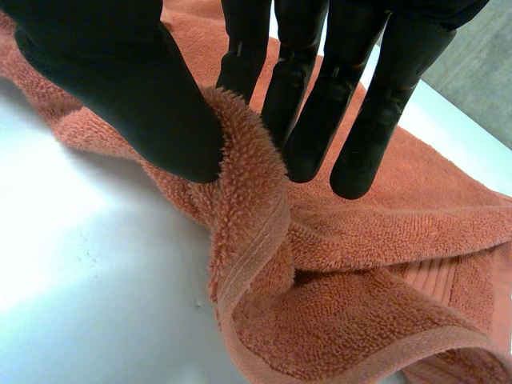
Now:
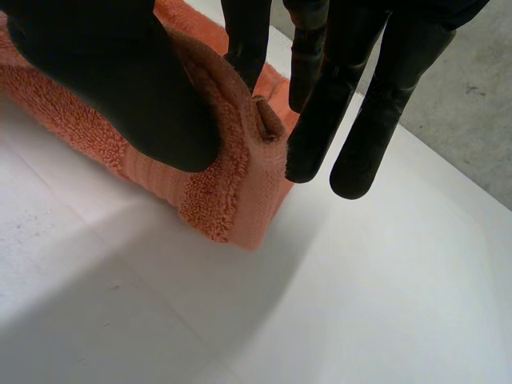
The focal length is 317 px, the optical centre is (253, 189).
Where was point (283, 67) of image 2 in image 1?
[497, 174]
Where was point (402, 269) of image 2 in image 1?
out of view
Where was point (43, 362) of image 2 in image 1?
out of view
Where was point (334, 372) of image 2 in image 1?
out of view
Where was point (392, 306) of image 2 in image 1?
out of view
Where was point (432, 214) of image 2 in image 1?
out of view
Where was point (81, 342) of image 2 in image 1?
out of view
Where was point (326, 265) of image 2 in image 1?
out of view
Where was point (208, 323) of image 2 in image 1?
out of view
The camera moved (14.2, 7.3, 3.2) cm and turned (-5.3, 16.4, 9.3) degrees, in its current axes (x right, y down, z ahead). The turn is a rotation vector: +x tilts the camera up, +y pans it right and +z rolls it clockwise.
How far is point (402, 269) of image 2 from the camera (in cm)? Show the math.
Match in image 1: out of view, so can't triangulate
Depth ≈ 24.4 cm
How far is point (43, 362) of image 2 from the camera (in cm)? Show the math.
Match in image 1: out of view, so can't triangulate
Depth ≈ 10.6 cm
